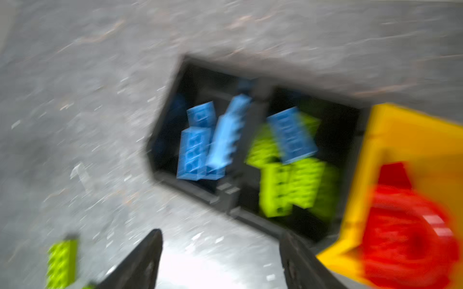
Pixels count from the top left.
<question>If this photo is mirrored horizontally, which side of the studs-up green lego at x=63, y=251 will the blue lego at x=296, y=145 be on, right or left?</question>
<answer>Left</answer>
<question>If the camera image were flipped horizontally, on which side of the blue lego at x=296, y=145 would the blue brick at x=195, y=139 appear, right or left?</question>
<answer>Right</answer>
<question>If the blue brick at x=195, y=139 rolls and bumps the studs-up green lego at x=63, y=251, does the studs-up green lego at x=63, y=251 get pushed right or left as the camera sees it?</question>
<answer>Left</answer>
